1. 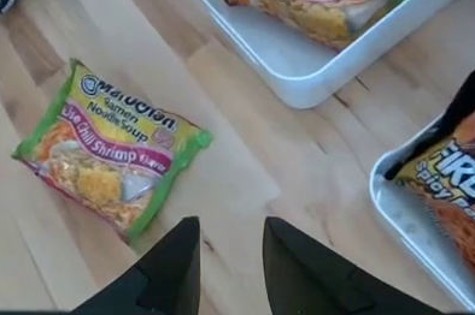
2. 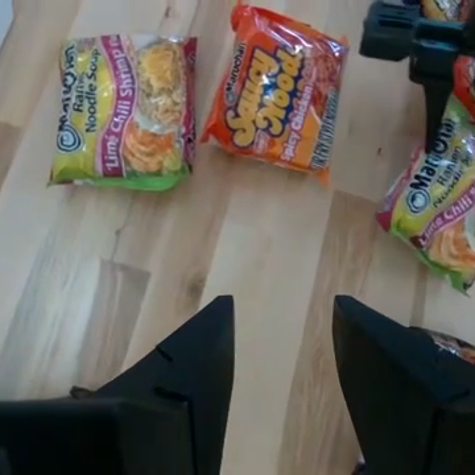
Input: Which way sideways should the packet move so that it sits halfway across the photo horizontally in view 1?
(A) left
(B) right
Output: B
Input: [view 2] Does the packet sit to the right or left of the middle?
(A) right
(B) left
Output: B
